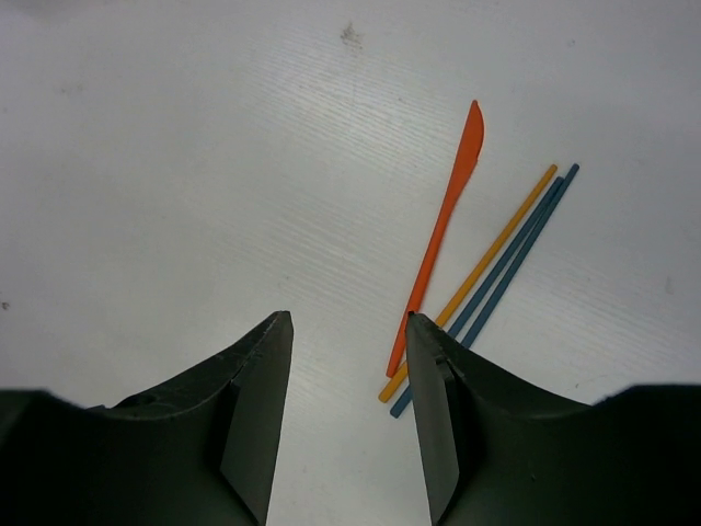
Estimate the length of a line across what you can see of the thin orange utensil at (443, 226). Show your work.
True size: about 17.8 cm
Opposite edges: (396, 372), (480, 113)
Size in the image = sqrt((480 - 396)^2 + (372 - 113)^2) = 272 px
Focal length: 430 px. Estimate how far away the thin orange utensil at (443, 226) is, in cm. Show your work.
Distance from the camera = focal length * true size / size in the image = 430 * 17.8 / 272 = 28.1 cm
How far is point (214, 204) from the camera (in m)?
0.316
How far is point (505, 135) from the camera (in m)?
0.271
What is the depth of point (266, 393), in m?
0.109
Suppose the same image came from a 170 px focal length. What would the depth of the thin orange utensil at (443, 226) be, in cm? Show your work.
Distance from the camera = focal length * true size / size in the image = 170 * 17.8 / 272 = 11.1 cm
